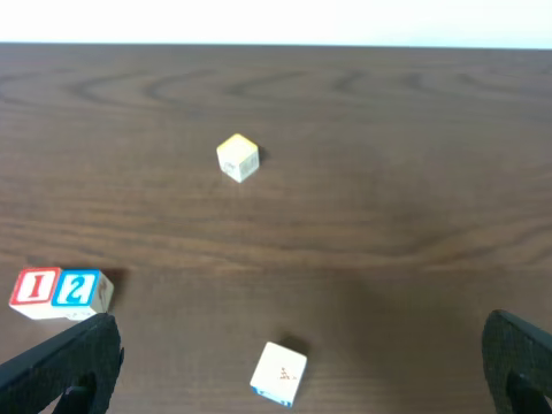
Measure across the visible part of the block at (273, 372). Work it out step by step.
Actual size ≈ 3.0 cm
Edges: (258, 366), (299, 382)
Size in pixels = sqrt((299 - 258)^2 + (382 - 366)^2) = 44 px
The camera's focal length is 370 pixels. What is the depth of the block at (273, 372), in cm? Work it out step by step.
Distance = focal length * actual size / size in pixels = 370 * 3.0 / 44 = 25.2 cm
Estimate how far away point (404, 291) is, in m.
0.317
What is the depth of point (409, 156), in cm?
40.8
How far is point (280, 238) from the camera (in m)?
0.345
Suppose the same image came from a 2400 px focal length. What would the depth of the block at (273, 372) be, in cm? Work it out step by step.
Distance = focal length * actual size / size in pixels = 2400 * 3.0 / 44 = 163.6 cm
